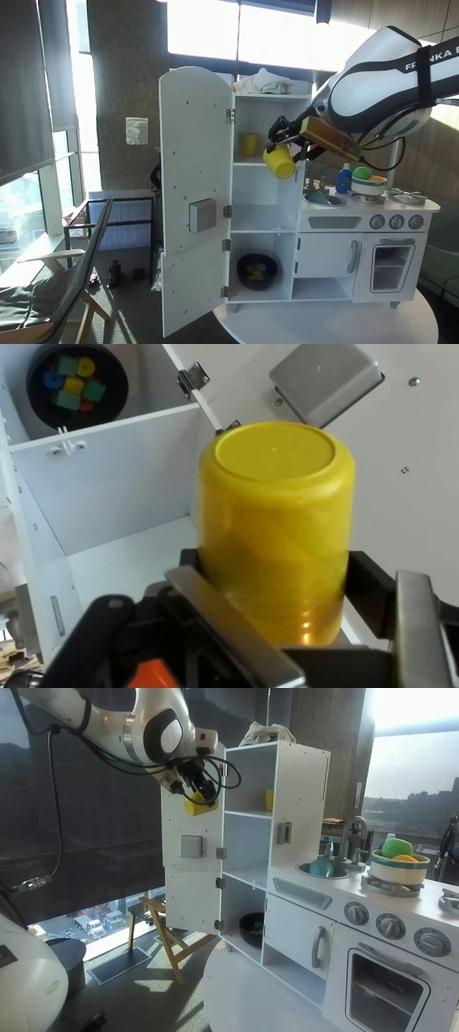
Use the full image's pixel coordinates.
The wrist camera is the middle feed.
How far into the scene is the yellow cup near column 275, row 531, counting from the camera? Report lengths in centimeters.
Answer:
The yellow cup near column 275, row 531 sits about 11 cm away.
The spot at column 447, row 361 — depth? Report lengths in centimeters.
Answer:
33 cm.
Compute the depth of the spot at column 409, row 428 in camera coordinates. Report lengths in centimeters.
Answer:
Depth: 34 cm.
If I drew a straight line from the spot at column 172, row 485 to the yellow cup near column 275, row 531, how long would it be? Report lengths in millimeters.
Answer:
approx 485 mm
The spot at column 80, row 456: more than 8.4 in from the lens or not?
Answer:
yes
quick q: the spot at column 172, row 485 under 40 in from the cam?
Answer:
yes
